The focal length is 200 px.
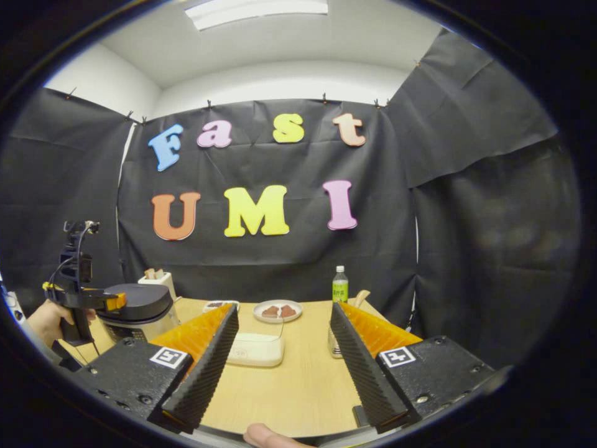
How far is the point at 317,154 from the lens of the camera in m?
1.158

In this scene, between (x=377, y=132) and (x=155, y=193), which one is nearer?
(x=155, y=193)

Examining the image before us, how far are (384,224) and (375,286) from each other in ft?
1.312

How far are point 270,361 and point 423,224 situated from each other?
1.048 metres

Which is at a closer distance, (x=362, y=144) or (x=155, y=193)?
(x=155, y=193)

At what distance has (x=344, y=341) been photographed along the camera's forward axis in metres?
0.106

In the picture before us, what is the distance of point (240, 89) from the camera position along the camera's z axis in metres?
1.233

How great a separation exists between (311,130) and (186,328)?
1.355 metres

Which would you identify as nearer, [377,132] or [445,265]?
[445,265]

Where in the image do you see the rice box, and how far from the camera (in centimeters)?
(256, 348), 42.6 centimeters

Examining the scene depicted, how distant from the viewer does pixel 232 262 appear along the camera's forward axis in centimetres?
102.1

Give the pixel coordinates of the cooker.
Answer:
(141, 307)

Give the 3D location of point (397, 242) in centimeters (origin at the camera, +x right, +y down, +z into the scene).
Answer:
(56.7, 11.9, 103.8)

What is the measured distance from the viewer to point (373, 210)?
1.095 meters

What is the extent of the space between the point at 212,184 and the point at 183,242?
0.421 metres

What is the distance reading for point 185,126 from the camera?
1069 millimetres

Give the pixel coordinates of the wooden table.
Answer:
(288,385)

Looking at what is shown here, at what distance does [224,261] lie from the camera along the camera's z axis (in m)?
1.015

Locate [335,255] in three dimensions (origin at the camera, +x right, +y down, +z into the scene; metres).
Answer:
(0.202, 0.191, 1.052)

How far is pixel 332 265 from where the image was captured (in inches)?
41.11
